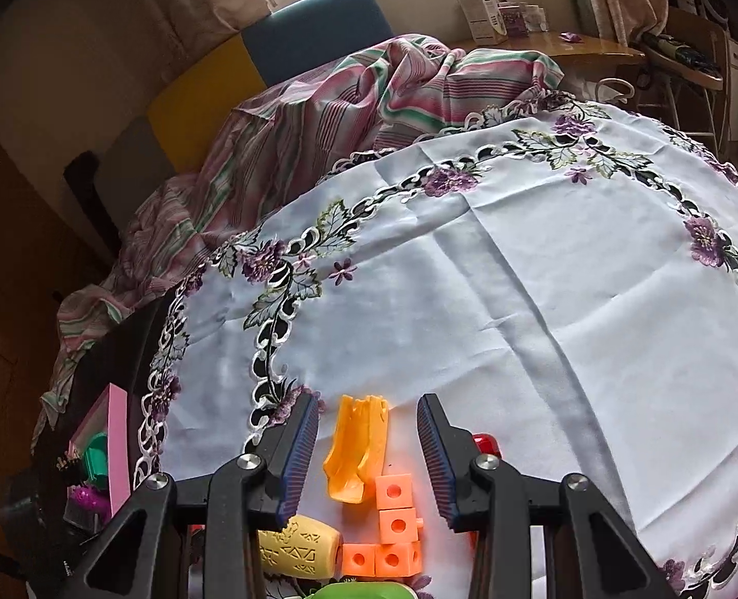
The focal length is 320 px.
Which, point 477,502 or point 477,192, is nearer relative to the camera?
point 477,502

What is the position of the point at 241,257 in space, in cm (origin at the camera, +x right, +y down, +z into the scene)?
(-16.7, -5.8, 39.0)

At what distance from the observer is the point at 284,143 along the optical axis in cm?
50.0

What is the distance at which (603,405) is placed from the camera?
0.467 feet

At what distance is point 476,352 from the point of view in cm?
20.2

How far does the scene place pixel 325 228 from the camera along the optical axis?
358 mm

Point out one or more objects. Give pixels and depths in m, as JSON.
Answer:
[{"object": "yellow-orange clip", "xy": [356, 445], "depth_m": 0.173}]

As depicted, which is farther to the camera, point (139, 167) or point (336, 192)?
point (139, 167)

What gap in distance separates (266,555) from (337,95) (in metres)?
0.582

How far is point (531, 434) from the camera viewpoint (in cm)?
15.4

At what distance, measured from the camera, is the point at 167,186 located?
0.707 meters

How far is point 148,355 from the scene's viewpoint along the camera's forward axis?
1.205ft

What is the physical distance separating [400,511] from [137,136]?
1.168 metres

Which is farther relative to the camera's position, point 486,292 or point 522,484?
point 486,292

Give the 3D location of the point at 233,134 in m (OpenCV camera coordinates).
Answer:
(-0.310, -0.386, 0.607)

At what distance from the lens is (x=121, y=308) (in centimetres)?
57.6

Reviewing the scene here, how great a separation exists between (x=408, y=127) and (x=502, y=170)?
169 millimetres

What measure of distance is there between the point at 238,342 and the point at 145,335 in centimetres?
25.8
